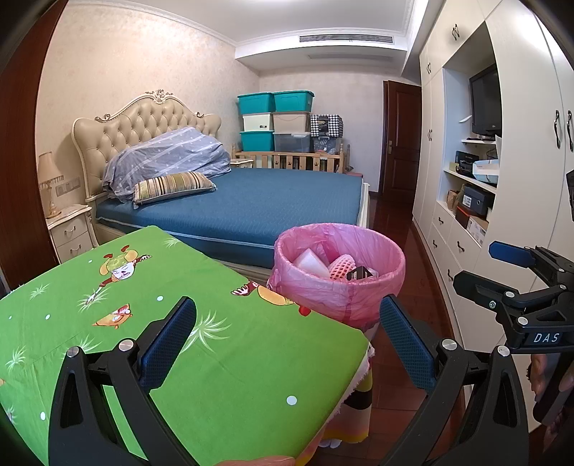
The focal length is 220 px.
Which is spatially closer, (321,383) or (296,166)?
(321,383)

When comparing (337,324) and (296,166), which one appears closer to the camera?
(337,324)

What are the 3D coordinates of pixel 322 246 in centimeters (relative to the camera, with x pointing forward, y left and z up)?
(49.7, -7.6, -2.1)

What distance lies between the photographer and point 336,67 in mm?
3032

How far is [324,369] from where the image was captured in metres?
0.199

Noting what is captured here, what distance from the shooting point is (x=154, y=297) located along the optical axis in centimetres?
27.8

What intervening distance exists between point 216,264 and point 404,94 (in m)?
3.873

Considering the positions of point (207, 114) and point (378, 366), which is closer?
point (378, 366)

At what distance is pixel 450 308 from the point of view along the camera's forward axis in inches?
41.05

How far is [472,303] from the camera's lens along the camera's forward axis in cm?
79.3

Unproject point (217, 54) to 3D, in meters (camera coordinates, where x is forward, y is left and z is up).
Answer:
(2.351, 1.081, 2.754)

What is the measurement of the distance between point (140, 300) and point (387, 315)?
326mm

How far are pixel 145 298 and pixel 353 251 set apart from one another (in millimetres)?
422

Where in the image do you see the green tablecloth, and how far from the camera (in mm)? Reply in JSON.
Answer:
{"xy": [251, 364], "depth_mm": 201}

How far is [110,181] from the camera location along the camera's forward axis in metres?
1.216

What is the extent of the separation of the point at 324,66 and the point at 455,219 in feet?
11.676

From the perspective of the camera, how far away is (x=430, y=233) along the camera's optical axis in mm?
1743

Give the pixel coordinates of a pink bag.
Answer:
[339, 276]

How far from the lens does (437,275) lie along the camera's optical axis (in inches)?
55.06
